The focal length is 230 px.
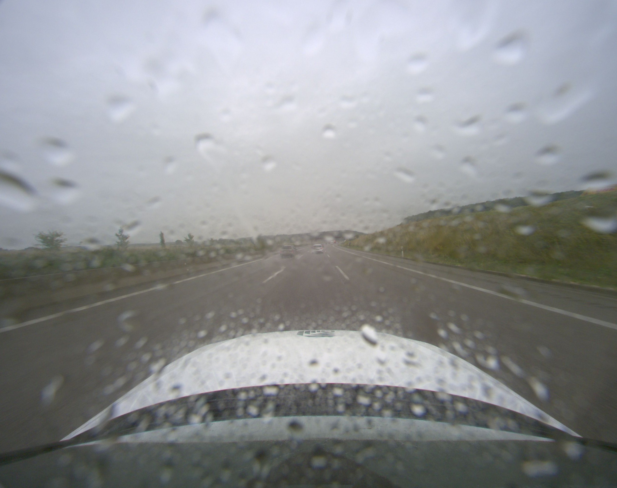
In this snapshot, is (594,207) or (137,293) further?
(594,207)

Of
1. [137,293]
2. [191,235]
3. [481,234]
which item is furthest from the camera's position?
[191,235]

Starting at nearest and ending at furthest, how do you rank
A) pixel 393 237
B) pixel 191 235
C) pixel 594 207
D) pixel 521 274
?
1. pixel 521 274
2. pixel 594 207
3. pixel 393 237
4. pixel 191 235

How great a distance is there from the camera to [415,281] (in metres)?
9.10

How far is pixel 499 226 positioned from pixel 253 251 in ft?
75.4

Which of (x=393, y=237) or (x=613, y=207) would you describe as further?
(x=393, y=237)

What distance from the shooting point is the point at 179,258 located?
12433mm

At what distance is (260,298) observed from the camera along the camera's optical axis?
6453 millimetres

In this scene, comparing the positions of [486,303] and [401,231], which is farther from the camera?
[401,231]

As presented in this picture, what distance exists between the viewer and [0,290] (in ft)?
17.2

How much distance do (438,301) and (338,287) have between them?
3186 millimetres

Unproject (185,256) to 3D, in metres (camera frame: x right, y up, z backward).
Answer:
(-7.78, -0.81, -14.08)

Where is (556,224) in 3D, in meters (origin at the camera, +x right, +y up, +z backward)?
(13.02, 0.97, -12.36)

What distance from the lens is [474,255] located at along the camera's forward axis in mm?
17181

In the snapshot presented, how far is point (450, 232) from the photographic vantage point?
81.9ft

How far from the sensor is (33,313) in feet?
17.4

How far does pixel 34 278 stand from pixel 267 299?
233 inches

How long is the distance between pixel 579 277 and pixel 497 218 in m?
11.7

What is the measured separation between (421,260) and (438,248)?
5084 mm

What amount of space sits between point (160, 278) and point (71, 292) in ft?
11.7

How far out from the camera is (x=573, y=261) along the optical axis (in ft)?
34.4

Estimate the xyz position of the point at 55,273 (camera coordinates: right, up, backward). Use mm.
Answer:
(-7365, -865, -6598)

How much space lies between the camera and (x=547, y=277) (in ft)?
29.5
